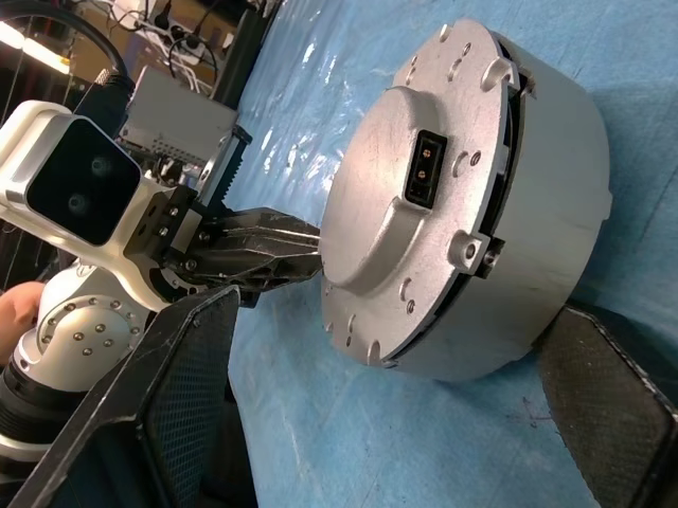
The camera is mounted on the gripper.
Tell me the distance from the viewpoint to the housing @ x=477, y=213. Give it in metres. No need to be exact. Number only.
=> 0.07
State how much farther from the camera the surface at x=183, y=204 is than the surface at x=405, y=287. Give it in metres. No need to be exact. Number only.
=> 0.09
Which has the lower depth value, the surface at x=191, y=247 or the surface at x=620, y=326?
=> surface at x=620, y=326
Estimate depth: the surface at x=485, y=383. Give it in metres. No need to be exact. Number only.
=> 0.11
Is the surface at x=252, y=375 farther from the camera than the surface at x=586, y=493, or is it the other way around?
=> surface at x=252, y=375
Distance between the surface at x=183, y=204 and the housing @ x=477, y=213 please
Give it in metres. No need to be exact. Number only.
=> 0.14
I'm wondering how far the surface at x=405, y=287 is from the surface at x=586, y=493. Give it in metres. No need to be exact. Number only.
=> 0.06
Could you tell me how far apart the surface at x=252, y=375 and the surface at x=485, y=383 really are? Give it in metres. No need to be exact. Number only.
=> 0.18
